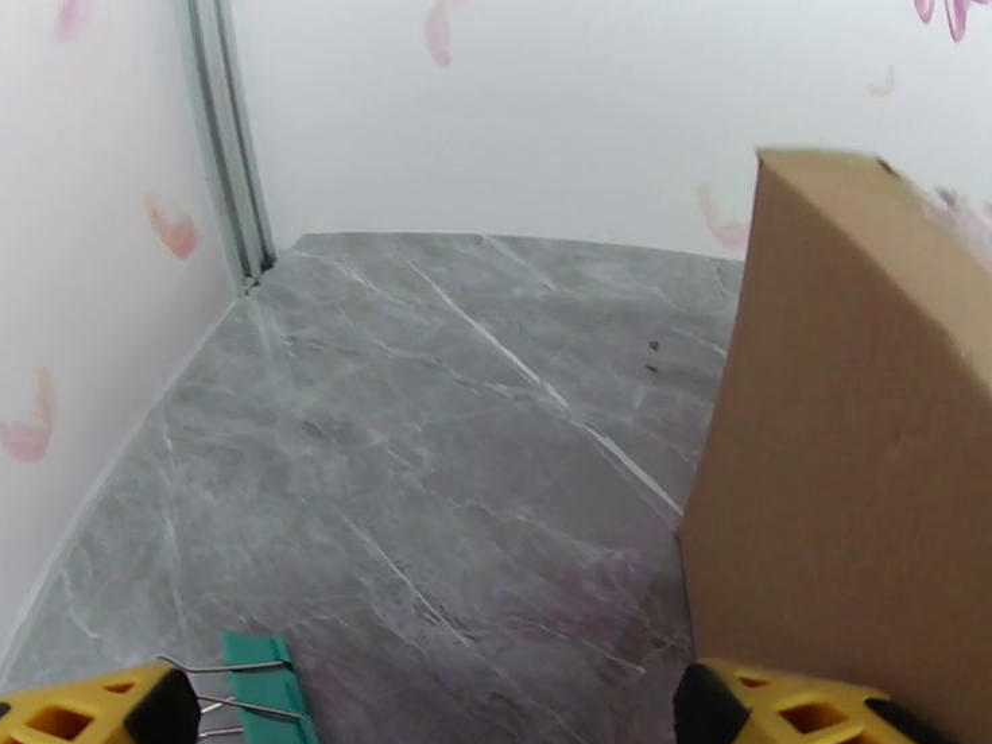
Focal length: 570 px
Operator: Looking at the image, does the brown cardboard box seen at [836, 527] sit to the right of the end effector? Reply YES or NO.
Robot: YES
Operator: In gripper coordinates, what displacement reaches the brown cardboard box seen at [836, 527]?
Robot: right: 0.082 m, up: 0.020 m, forward: 0.017 m
